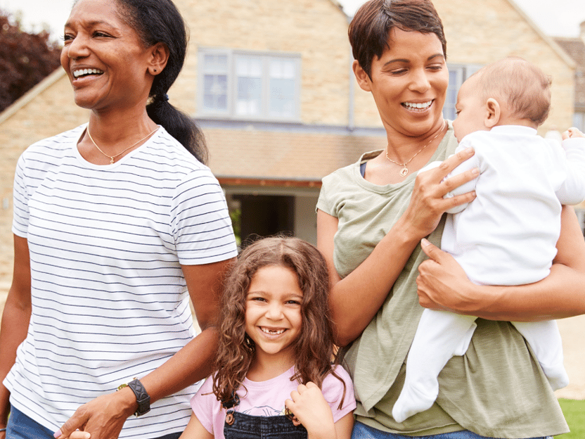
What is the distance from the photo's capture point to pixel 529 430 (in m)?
1.40

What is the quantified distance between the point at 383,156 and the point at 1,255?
1404 cm

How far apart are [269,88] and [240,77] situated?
2.32 ft

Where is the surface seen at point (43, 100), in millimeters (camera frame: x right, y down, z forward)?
(-5636, -2687, 13582)

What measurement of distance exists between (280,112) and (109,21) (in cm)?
1226

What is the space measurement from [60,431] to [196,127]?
3.56 feet

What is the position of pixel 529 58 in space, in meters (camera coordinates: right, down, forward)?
(5.70, -3.89, 14.33)

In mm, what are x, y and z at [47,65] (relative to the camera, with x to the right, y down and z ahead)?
(-9728, -6127, 23773)

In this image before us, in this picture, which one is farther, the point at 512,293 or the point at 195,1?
the point at 195,1

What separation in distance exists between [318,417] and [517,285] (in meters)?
0.65

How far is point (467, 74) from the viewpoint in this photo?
14.1 metres

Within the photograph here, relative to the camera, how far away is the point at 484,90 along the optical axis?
1.58 metres

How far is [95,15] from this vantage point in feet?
5.64

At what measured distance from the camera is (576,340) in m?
10.7

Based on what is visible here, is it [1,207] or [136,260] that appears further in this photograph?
[1,207]

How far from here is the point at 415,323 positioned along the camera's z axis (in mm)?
1513

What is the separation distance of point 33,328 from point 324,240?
3.13 feet

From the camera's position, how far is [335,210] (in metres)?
1.71

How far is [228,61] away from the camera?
529 inches

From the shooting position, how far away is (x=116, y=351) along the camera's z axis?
5.60 feet

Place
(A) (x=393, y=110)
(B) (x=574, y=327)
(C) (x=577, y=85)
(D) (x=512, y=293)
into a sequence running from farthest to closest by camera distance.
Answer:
(C) (x=577, y=85)
(B) (x=574, y=327)
(A) (x=393, y=110)
(D) (x=512, y=293)

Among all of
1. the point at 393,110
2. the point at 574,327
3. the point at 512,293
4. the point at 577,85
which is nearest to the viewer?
the point at 512,293

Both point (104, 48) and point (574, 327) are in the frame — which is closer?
point (104, 48)
